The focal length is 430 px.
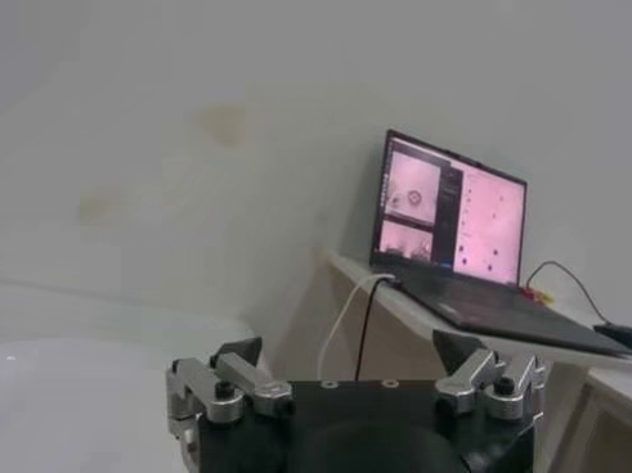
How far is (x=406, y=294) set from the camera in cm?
60.7

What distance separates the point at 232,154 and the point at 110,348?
1.188 ft

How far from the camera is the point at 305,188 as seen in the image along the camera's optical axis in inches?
30.50

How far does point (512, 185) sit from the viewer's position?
89.2cm

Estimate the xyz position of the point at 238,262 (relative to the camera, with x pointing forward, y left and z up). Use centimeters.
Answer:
(76.0, 13.7, -4.7)

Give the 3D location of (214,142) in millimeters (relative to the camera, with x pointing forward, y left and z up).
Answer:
(703, 166, 155)

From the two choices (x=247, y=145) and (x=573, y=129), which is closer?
(x=247, y=145)

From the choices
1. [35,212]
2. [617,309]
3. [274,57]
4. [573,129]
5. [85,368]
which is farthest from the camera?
[617,309]

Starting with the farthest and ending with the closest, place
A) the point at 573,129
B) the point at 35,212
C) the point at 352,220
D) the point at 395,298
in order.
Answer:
the point at 573,129
the point at 352,220
the point at 35,212
the point at 395,298

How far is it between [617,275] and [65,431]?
4.186ft

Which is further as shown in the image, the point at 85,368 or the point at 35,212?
the point at 35,212

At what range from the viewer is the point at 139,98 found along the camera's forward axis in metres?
0.65

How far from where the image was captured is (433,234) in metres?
0.79

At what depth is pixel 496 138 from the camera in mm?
887

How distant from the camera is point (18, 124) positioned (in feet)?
2.04

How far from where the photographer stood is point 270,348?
0.82 meters

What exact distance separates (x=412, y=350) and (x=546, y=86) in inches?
27.83

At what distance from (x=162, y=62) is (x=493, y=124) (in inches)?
25.45

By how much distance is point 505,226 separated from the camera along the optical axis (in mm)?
866

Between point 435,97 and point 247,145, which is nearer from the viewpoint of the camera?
point 247,145

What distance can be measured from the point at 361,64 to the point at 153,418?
641 millimetres

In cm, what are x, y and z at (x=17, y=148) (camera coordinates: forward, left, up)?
(61.8, 42.7, 12.6)

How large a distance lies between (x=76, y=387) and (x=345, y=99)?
0.60m
